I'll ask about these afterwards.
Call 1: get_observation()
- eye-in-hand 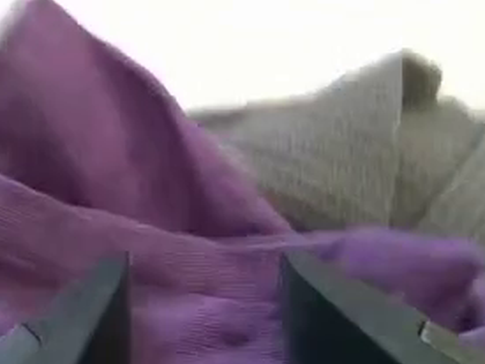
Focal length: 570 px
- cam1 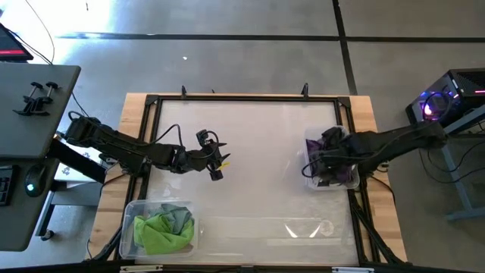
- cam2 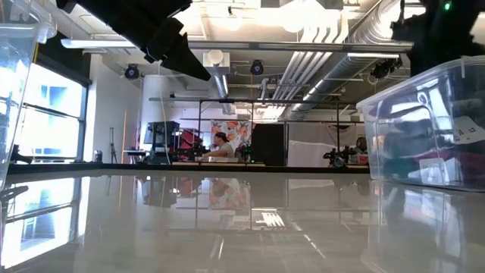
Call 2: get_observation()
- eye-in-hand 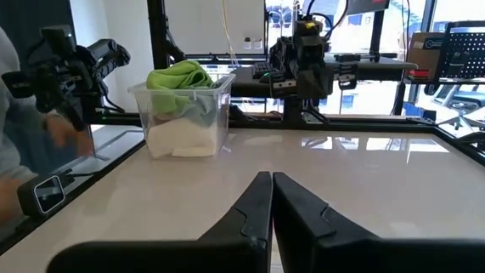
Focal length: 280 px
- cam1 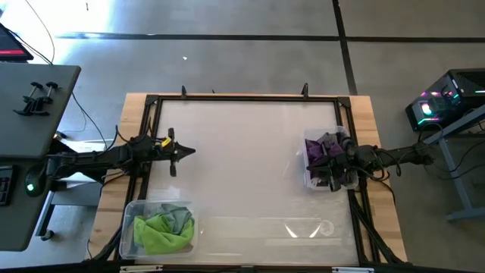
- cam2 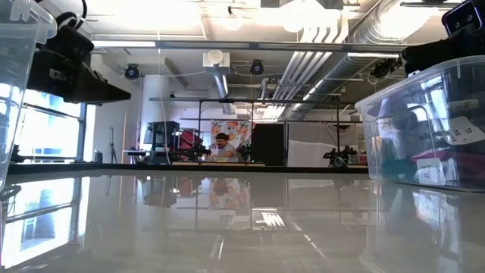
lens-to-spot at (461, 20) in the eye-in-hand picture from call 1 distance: 30.9 centimeters
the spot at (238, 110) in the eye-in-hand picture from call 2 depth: 77.9 centimeters
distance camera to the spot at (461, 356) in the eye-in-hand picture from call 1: 6.9 centimeters
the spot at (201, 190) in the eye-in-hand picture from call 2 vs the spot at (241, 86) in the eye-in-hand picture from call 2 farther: the spot at (241, 86) in the eye-in-hand picture from call 2
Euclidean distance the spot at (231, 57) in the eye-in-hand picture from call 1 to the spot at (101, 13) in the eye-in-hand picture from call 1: 6.8 centimeters
